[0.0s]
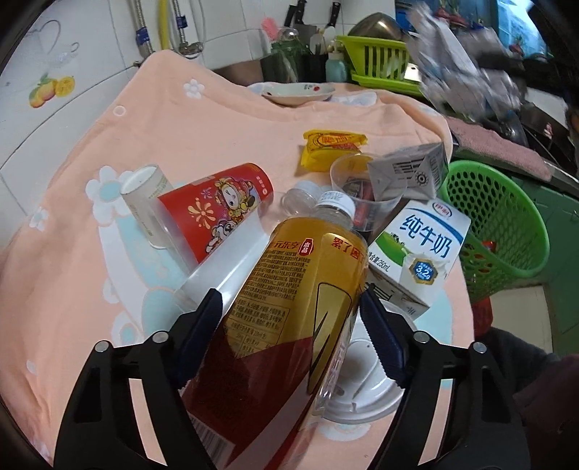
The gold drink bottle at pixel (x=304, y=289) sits 4 inches from the camera.
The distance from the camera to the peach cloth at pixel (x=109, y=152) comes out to 10 inches.
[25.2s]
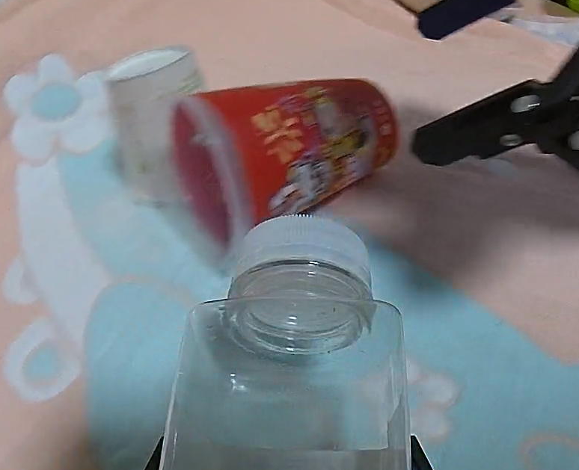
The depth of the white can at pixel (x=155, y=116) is 9 inches.
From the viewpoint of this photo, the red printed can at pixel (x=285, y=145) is 8 inches away.
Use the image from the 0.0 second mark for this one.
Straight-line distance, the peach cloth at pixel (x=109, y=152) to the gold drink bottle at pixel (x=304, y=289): 15 inches.
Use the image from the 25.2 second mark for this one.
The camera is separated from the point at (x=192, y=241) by 10 inches.
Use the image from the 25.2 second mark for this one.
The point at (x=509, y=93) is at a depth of 5 inches.
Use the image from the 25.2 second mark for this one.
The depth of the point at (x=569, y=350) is 7 inches.
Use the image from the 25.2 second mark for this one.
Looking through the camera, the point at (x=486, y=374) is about 7 inches away.
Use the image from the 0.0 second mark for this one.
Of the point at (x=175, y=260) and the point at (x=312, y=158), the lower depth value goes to the point at (x=175, y=260).
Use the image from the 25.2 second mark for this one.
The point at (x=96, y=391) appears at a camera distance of 7 inches.
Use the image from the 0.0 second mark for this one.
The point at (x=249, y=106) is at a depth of 15 inches.
